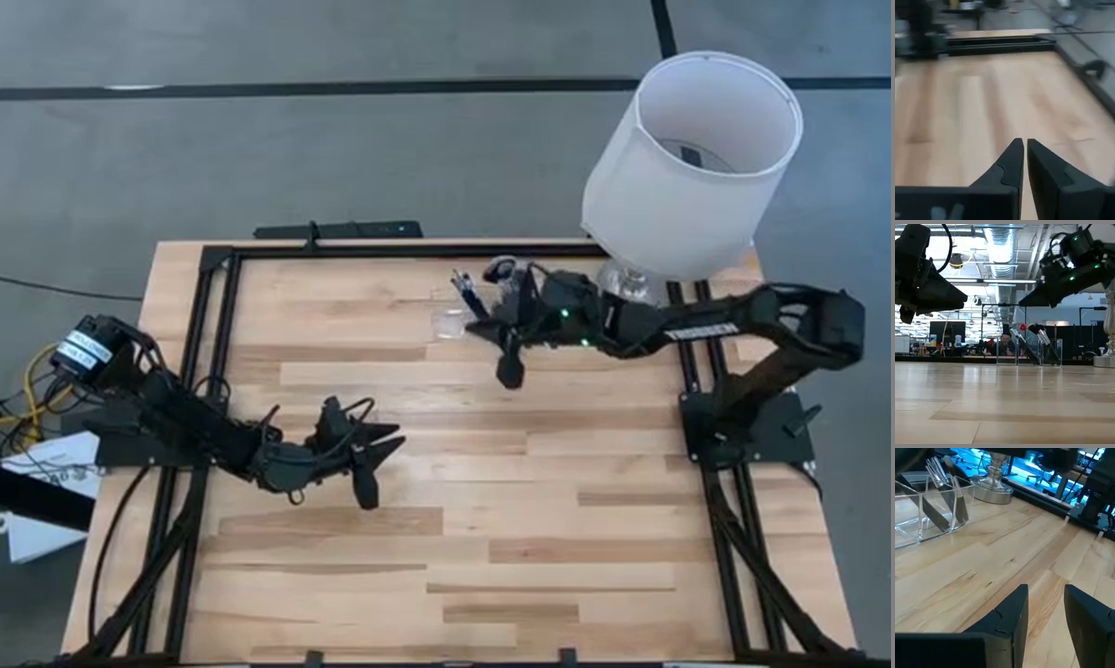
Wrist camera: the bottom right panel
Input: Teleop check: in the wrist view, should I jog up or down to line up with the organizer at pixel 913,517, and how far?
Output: Up 0.5 centimeters.
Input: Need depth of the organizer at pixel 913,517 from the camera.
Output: 36.1 centimeters.
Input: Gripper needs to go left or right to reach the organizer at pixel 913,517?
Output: Left.
